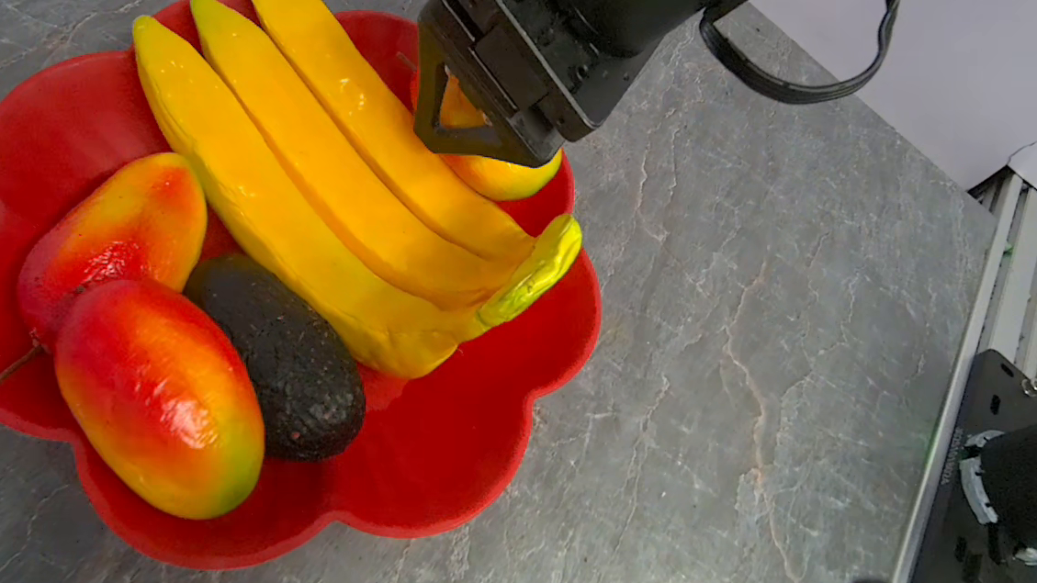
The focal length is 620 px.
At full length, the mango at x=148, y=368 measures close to 8.1 cm.
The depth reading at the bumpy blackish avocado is 23.5 cm.
